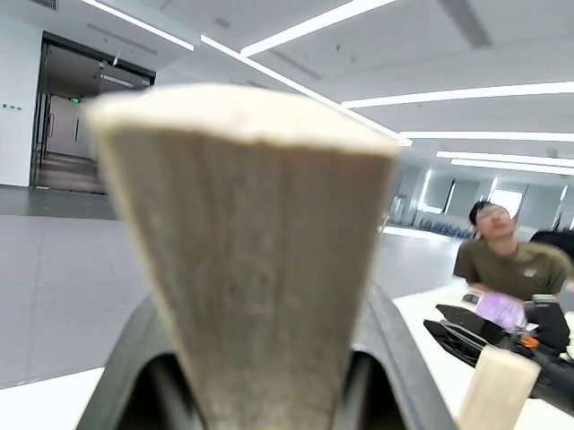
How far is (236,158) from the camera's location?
0.042 meters

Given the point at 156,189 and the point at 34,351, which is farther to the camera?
the point at 34,351

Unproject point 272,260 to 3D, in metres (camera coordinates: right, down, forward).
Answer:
(-0.002, 0.006, 0.049)

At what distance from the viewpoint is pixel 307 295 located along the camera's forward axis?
5.1cm

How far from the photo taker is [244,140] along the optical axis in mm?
41

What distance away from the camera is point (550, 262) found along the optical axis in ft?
3.881

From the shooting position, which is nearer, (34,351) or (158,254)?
(158,254)

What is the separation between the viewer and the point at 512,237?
1248mm

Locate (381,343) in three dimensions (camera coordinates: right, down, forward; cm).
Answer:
(2.1, 2.6, 5.9)

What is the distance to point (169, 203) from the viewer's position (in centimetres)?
4.4

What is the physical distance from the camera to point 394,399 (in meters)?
0.053

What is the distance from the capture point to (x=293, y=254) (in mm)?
49

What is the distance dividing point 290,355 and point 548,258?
1.625m

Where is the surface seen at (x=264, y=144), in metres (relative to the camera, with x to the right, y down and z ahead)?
(-0.003, -0.013, 0.041)

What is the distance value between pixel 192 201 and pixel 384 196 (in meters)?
0.032

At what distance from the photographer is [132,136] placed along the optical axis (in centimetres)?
4.0

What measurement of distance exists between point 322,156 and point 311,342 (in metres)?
0.037

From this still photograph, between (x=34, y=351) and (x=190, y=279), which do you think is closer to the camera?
(x=190, y=279)
